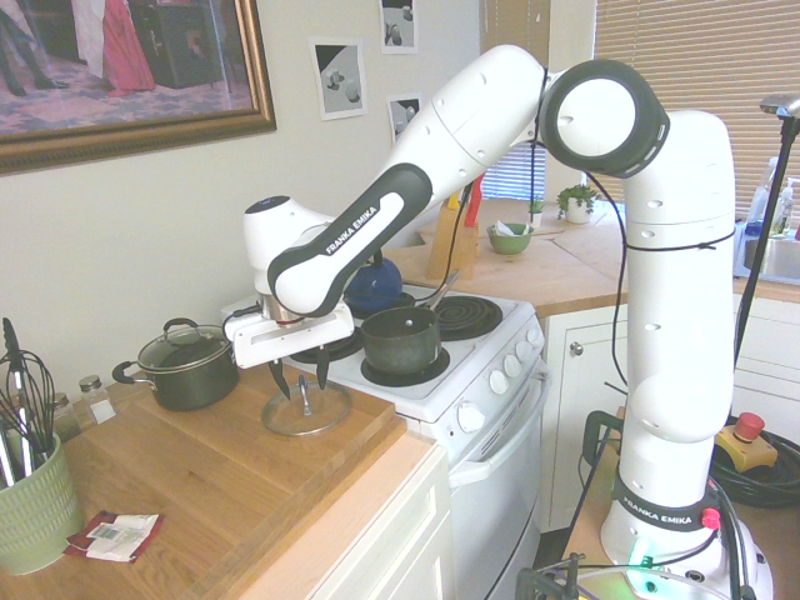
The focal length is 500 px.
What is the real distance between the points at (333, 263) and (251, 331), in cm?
23.9
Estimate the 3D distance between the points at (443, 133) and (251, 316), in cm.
41.3
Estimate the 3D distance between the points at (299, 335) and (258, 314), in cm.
7.5
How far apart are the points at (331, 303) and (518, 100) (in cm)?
32.4
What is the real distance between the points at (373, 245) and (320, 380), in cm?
36.6
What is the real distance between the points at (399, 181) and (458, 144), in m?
0.08
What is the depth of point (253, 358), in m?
0.80
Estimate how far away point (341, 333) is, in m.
0.85
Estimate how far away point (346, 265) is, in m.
0.61
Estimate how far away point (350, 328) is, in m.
0.85
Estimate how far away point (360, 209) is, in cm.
58.6
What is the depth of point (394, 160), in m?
0.58
